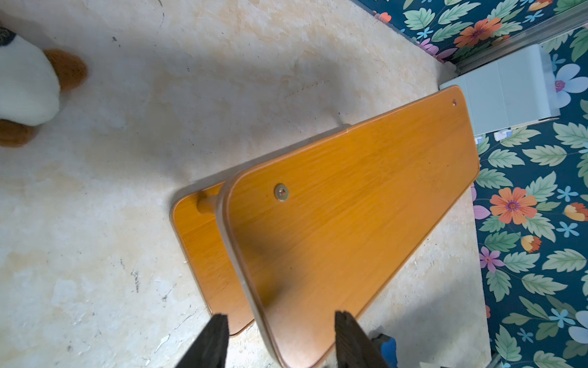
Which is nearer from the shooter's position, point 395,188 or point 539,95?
point 395,188

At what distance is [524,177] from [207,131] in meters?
0.773

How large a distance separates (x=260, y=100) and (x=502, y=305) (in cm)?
80.1

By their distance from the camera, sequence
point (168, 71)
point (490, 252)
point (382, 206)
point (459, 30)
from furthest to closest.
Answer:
point (490, 252)
point (459, 30)
point (168, 71)
point (382, 206)

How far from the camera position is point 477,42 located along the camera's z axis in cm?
62.7

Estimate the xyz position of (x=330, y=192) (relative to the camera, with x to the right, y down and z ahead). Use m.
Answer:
(0.020, 0.004, 0.129)

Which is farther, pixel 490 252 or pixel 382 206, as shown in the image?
pixel 490 252

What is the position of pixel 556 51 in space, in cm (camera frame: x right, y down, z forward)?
(61.5, -29.1, 58.2)

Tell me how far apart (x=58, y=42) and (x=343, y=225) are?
0.254 meters

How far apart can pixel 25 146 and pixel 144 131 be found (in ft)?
0.251

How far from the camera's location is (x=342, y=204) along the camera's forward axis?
134 mm

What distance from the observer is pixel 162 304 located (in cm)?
19.9

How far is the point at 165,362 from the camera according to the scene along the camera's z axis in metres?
0.194

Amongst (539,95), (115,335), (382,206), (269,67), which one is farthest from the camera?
(539,95)

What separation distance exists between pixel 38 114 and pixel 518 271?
92.1 centimetres

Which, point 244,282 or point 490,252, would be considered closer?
point 244,282

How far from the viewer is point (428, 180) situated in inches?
7.85

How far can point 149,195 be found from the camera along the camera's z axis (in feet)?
0.671

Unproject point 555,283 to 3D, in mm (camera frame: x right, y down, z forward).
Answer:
(616, 220, 569)

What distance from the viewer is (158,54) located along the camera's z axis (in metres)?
0.225

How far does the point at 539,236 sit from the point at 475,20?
19.89 inches

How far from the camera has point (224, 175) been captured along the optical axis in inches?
9.75

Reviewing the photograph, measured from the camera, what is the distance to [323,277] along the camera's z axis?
118mm
